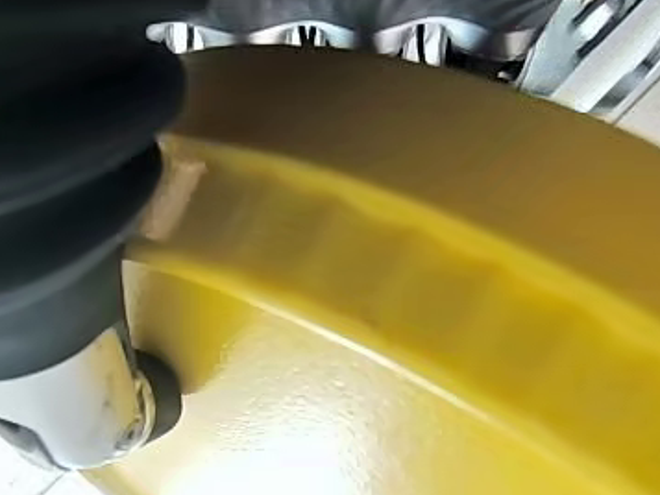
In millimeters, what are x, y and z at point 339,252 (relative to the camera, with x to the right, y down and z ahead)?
(1, 1, 88)

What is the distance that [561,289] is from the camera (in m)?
0.08

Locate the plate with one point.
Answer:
(524,447)

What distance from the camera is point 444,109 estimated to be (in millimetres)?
96

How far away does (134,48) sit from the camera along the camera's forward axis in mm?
99

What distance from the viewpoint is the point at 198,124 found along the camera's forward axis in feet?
0.35

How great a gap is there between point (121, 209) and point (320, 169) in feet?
0.16

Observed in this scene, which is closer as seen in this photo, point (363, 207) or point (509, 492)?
point (363, 207)

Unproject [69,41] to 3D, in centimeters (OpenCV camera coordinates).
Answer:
(-4.2, -3.3, 9.6)

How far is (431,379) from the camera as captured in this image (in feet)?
0.27

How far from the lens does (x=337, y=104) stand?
100mm

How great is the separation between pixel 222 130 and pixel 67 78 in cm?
2.7

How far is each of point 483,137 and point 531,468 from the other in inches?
4.12

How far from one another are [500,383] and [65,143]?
0.260 ft

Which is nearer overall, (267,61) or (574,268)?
(574,268)

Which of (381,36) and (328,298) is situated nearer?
(328,298)

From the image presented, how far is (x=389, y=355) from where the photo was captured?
8.4 cm

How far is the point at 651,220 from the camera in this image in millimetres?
84
